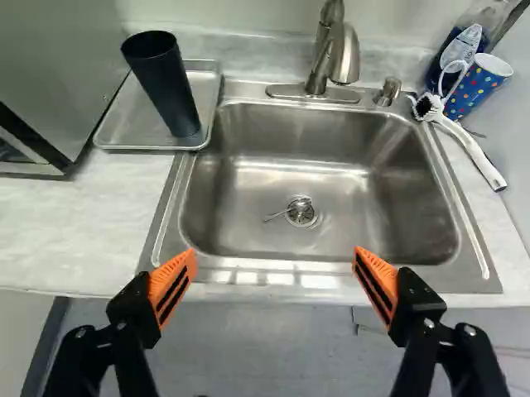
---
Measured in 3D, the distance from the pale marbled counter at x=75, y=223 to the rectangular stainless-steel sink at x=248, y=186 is 16.1in.
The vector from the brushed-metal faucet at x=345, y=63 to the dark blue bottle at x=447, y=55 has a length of 16.2in.
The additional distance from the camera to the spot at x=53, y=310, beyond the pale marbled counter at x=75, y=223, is 22.2in.
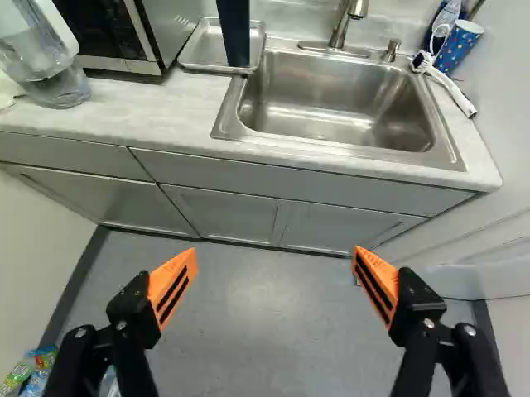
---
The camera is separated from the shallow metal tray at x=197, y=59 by 22.7in.
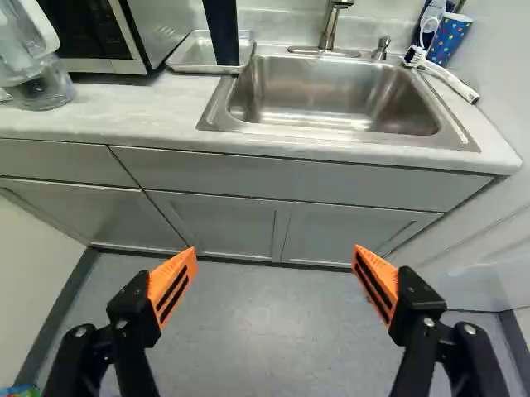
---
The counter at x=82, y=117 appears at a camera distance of 17.4in.
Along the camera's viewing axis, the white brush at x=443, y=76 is 23.4in out.
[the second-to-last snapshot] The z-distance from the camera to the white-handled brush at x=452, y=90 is 23.6in.
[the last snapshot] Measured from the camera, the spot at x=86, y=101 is 18.7in away.
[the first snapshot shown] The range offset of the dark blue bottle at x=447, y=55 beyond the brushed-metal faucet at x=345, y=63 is 7.4in.
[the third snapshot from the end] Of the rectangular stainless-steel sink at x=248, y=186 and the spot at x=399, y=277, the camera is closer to the spot at x=399, y=277.
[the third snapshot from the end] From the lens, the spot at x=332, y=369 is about 37.4in away.
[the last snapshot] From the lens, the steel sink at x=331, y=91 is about 29.1in away.
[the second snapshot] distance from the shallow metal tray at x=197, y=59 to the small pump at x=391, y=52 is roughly 25.2in
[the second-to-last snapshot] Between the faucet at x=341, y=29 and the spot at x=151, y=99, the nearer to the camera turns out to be the spot at x=151, y=99.
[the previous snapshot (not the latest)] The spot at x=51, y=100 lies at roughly 18.0in from the camera.
